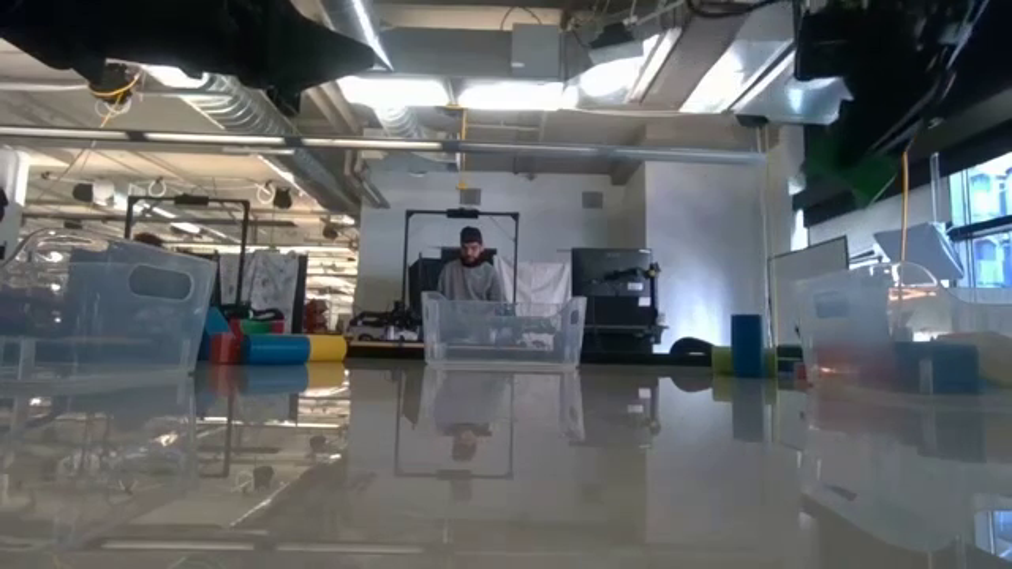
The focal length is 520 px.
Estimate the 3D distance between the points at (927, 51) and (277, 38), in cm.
46.4
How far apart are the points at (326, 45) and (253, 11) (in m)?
0.05
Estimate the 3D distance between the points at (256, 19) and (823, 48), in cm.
44.2
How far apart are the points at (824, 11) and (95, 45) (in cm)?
54.9
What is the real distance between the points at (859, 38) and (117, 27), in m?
0.56
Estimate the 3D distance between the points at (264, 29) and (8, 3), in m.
0.17
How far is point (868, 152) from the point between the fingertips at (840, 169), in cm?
2.1
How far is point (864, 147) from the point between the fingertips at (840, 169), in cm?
2.1
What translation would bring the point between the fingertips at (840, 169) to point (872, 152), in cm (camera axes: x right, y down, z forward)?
2.5, -1.4, 0.1
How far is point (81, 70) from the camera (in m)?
0.38
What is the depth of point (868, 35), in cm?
39.5
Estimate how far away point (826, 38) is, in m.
0.41
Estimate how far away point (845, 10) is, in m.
0.39
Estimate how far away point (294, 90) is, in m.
0.43
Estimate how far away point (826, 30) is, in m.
0.41
